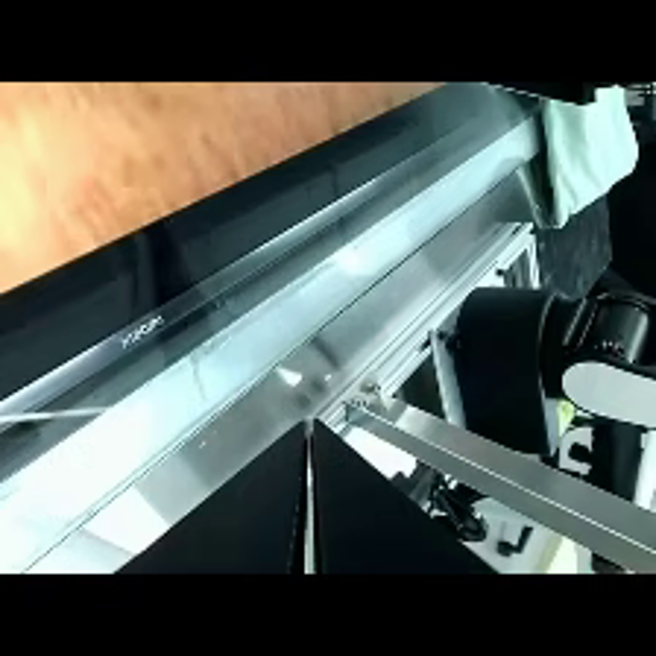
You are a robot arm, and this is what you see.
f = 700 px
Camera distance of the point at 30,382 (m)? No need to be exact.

That's 0.31 metres.

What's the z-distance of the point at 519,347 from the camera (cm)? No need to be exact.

55 centimetres, roughly.

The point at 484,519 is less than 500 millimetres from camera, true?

no

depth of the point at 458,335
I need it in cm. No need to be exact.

Estimated at 58 centimetres.

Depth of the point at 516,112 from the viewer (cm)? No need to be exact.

Estimated at 72 centimetres.

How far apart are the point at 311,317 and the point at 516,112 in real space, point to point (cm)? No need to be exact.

roughly 40 centimetres

